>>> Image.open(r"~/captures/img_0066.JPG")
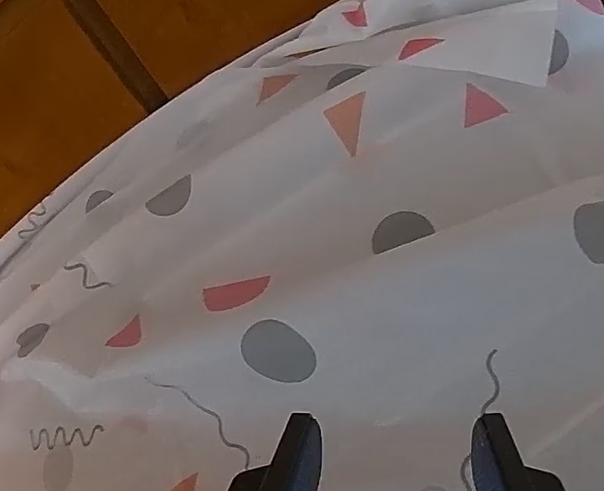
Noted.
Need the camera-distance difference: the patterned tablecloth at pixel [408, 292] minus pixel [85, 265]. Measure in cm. -10.8 centimeters
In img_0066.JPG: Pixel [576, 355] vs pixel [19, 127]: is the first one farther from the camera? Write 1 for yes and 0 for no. 0
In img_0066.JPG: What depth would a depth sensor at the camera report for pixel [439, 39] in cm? 26.7 centimeters
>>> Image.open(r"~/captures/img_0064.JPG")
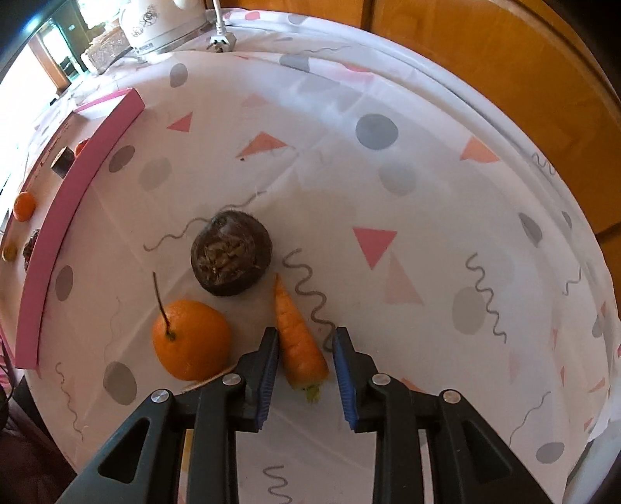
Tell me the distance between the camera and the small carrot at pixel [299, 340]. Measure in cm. 11.2 centimeters
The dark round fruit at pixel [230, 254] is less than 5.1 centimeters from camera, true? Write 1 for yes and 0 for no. 0
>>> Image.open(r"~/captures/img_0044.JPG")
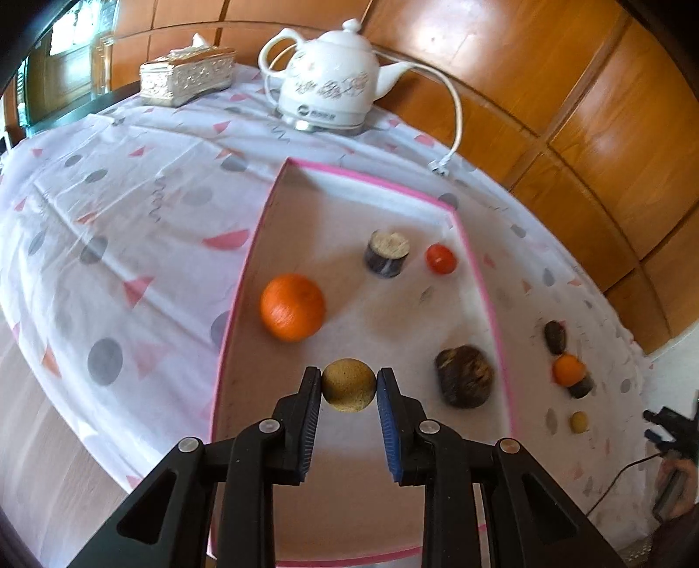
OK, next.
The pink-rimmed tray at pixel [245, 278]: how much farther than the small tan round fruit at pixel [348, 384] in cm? 4.5 centimeters
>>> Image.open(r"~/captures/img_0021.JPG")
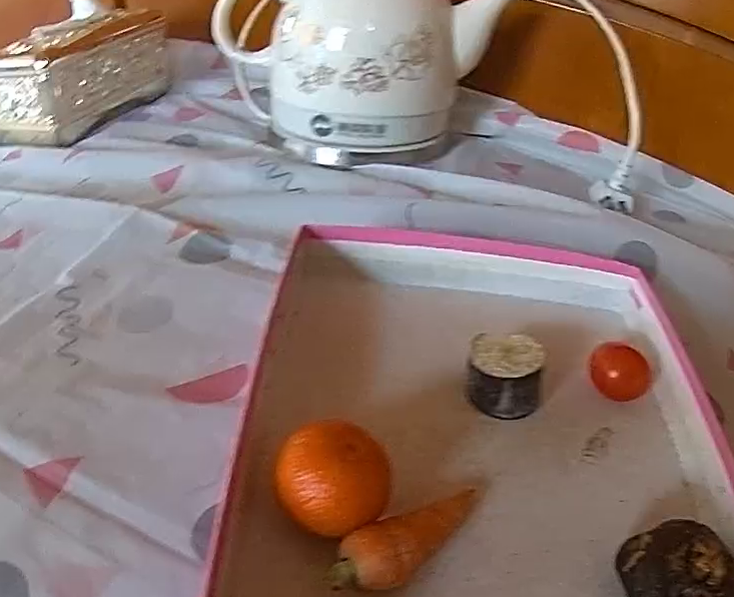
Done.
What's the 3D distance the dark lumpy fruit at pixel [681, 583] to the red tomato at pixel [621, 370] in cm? 11.3 centimeters
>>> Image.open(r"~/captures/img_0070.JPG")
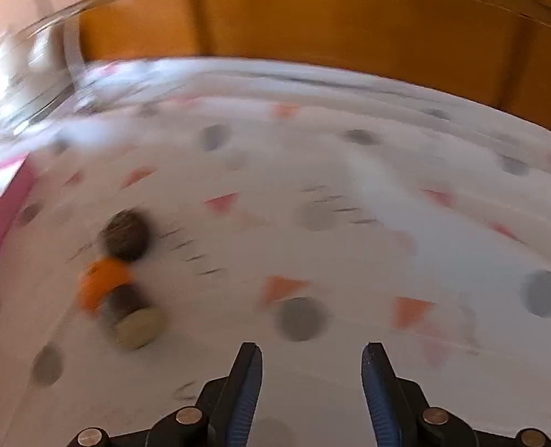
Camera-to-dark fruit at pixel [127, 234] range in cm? 23.6 centimeters
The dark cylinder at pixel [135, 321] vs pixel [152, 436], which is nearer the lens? pixel [152, 436]
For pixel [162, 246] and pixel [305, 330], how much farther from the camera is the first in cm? 5.5 centimeters
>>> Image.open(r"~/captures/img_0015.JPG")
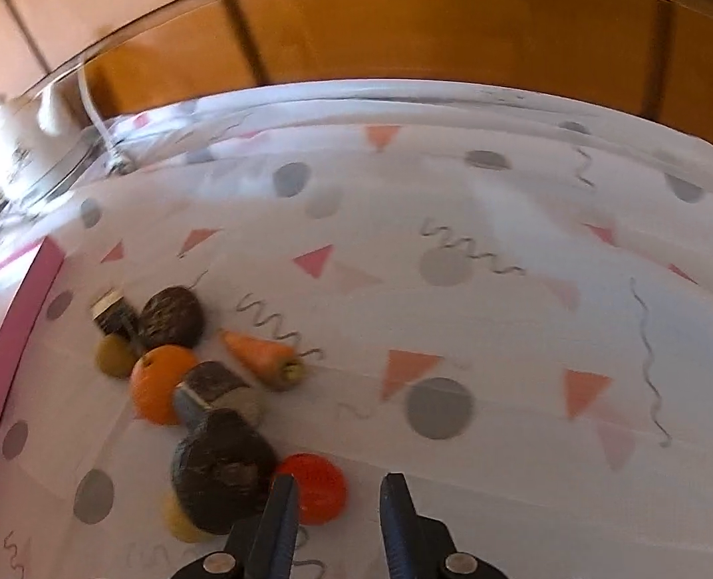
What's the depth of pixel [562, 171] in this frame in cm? 23.1 centimeters
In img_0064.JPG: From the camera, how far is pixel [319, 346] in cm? 12.2 centimeters
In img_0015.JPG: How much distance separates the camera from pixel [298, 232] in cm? 26.9 centimeters
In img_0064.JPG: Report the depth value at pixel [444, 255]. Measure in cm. 13.4 centimeters
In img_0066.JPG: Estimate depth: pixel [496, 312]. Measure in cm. 17.0 centimeters
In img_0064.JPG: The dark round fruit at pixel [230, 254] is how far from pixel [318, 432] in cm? 10.7 centimeters
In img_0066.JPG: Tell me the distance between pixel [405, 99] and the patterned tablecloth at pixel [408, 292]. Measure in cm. 12.9 centimeters
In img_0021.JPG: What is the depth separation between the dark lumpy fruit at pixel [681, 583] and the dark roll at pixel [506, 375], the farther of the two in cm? 7.7 centimeters
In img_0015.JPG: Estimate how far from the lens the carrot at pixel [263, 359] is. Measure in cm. 18.6 centimeters
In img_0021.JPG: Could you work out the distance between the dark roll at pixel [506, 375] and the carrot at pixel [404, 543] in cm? 9.0 centimeters
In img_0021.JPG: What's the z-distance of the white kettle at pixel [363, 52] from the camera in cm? 42.5 centimeters
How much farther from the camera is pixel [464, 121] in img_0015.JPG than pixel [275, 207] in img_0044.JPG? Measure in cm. 8.2 centimeters
